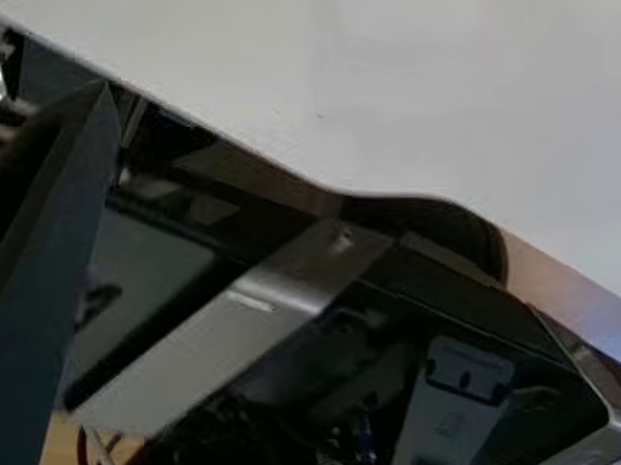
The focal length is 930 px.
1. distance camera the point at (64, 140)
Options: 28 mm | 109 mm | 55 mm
109 mm
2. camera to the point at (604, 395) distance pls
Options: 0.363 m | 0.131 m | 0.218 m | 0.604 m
0.604 m
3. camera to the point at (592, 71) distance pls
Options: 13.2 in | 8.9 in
13.2 in
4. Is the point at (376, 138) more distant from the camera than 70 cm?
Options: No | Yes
No
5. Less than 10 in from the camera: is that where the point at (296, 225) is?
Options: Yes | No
No
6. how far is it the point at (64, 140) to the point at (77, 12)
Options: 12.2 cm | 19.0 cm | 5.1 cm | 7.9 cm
19.0 cm
